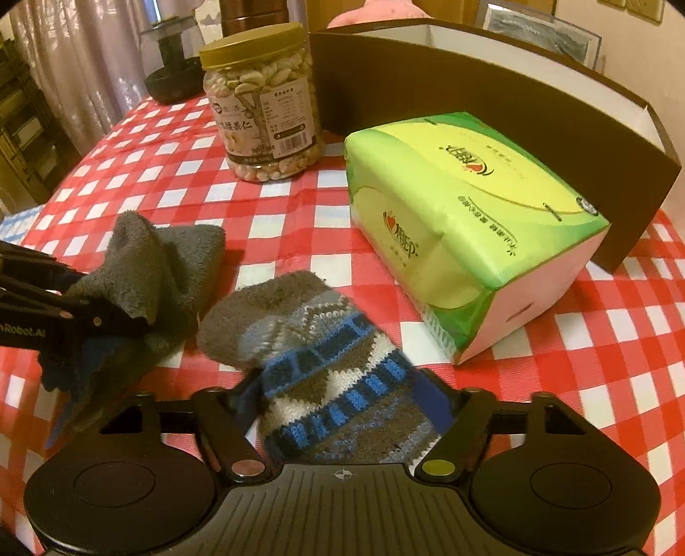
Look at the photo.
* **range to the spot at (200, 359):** 0.182 m.
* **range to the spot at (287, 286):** 0.163 m.
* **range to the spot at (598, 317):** 0.181 m.
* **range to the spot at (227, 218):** 0.262 m.
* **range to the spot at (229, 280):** 0.220 m.
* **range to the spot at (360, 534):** 0.042 m.
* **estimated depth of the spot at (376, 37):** 0.218 m.
